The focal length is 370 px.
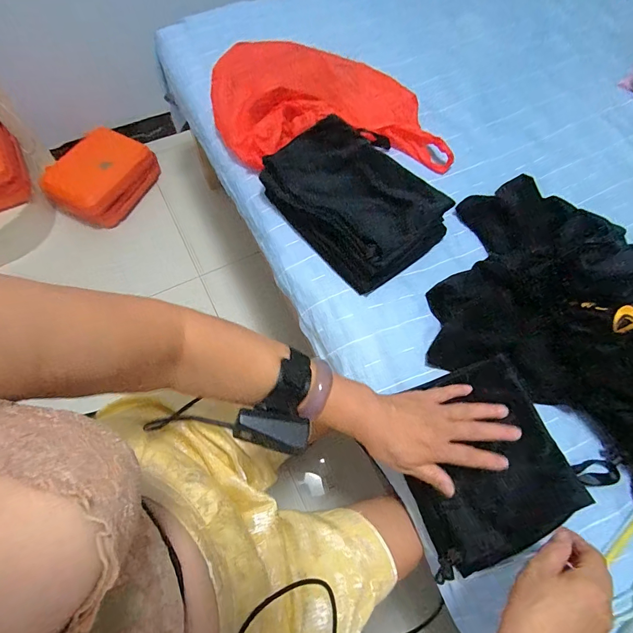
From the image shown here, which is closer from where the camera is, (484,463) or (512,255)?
(484,463)

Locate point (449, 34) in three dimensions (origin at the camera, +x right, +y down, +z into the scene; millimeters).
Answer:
(303, -644, 840)

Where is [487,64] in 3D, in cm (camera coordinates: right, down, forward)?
(37.9, -56.0, 81.9)

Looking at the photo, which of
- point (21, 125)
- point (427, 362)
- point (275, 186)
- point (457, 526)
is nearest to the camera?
point (457, 526)

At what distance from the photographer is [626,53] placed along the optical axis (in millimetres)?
856

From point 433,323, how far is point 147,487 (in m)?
0.425

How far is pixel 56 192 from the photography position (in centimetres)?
109.2

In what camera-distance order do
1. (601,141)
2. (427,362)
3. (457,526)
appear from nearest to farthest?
(457,526), (427,362), (601,141)

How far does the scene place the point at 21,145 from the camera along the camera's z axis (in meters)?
1.145

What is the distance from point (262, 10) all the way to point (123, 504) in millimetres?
1010

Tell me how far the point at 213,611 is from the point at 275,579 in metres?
0.100

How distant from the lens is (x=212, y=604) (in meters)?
0.335

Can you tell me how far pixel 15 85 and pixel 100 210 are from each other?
1.190 ft

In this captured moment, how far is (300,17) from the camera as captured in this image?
2.935ft

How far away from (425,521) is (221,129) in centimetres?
70.5

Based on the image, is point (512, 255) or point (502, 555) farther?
point (512, 255)

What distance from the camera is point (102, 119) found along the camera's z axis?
1209 mm

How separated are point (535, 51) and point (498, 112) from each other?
0.760 feet

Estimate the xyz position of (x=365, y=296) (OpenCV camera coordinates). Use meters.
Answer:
(0.076, -0.031, 0.576)

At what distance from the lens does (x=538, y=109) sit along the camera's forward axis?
30.50 inches

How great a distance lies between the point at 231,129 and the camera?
665mm

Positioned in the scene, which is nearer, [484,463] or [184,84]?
[484,463]

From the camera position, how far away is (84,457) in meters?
0.196
